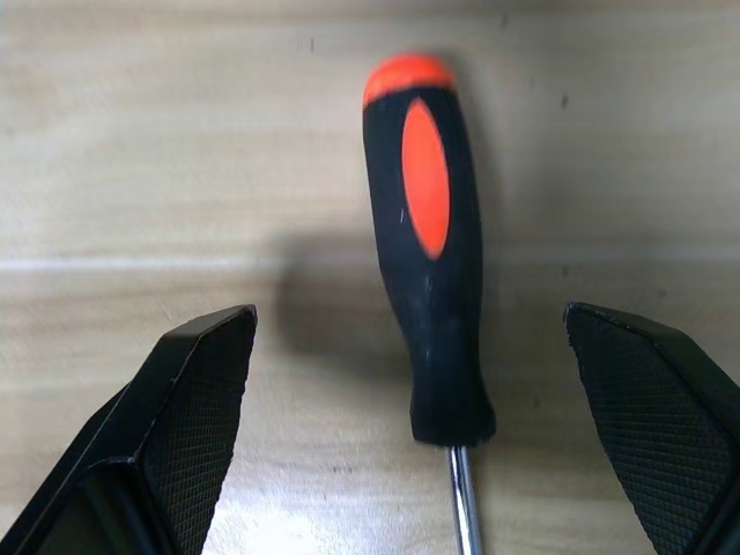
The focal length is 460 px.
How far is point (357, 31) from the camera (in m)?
0.133
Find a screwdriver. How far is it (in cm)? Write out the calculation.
Location: (428, 242)
Edges: (393, 310), (480, 299)
Size in the image = sqrt((480 - 393)**2 + (310 - 299)**2) = 88 px
True size ~ 2.0 cm
Depth = focal length * true size / size in the image = 460 * 2.0 / 88 = 10.5 cm
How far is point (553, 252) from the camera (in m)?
0.117
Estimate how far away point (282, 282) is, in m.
0.118
